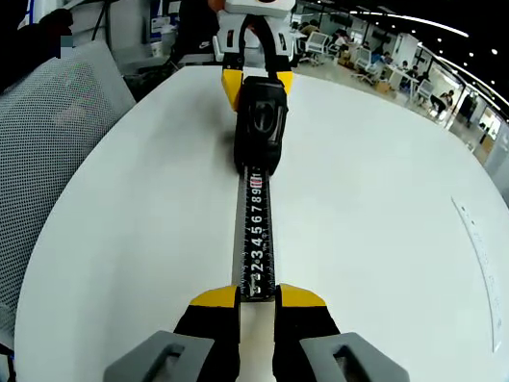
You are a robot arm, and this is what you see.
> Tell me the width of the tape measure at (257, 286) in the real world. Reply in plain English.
The tape measure at (257, 286) measures 2.1 cm across.
